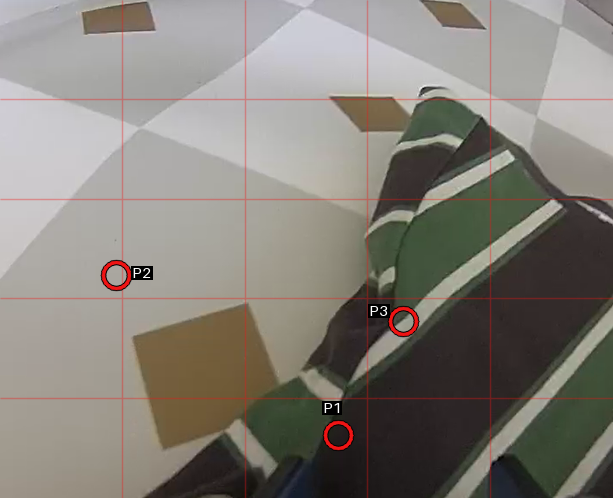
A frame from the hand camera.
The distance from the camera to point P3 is 20.7 centimetres.
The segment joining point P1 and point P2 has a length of 10.2 centimetres.
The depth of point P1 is 18.1 centimetres.
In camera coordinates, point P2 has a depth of 22.8 centimetres.
